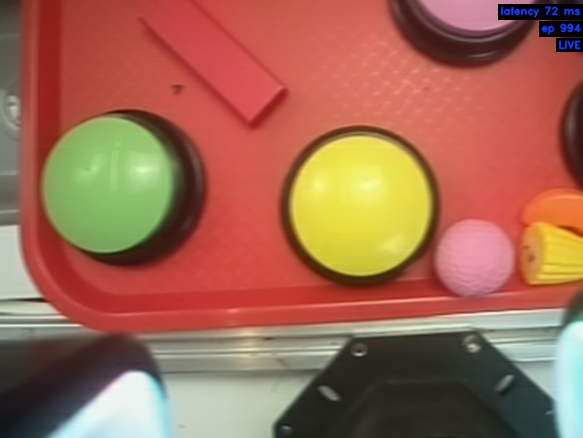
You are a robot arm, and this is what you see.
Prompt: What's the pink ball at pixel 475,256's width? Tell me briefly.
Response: Probably around 4.3 cm.

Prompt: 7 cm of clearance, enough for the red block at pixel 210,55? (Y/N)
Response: Y

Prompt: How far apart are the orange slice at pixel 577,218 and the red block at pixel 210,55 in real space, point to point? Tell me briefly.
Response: roughly 22.9 cm

